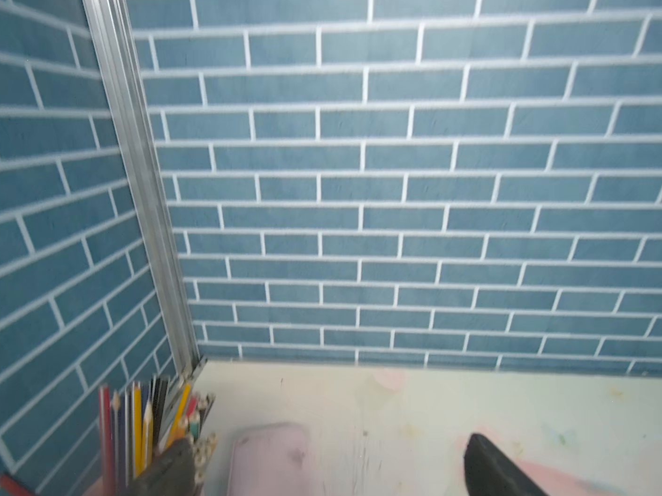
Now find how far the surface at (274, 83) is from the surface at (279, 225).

0.185 meters

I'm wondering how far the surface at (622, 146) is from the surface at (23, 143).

0.688 meters

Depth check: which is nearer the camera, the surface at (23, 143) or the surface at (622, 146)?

the surface at (23, 143)

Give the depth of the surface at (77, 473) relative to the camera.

0.346 meters

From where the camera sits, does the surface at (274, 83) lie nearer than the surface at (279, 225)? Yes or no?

yes

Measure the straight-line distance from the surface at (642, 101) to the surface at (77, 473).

0.799 meters

